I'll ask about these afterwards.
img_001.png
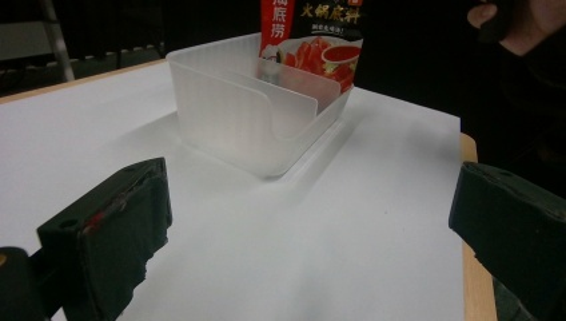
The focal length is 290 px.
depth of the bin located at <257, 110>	24.0 centimetres.
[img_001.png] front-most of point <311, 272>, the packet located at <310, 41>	Point <311, 272>.
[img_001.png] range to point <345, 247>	23.3 centimetres.
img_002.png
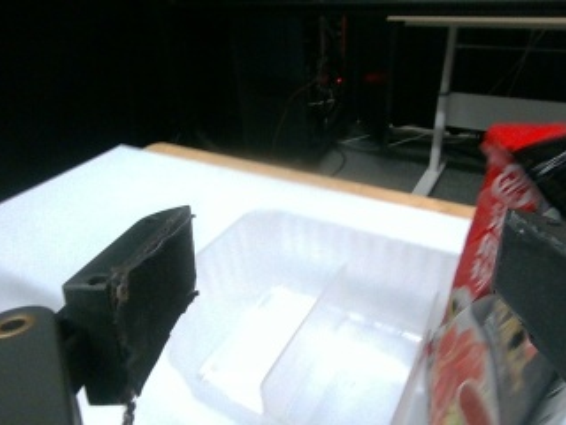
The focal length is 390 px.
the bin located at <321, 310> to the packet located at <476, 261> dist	11.8 centimetres.
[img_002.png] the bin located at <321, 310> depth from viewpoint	29.1 centimetres.
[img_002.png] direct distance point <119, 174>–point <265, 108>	110.6 centimetres.
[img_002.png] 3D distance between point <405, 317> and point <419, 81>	208.9 centimetres.
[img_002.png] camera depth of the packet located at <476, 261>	23.0 centimetres.
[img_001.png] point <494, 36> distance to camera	29.8 centimetres.
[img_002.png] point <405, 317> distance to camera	31.9 centimetres.
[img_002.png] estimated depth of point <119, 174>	63.9 centimetres.
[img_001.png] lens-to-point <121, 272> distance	7.1 centimetres.
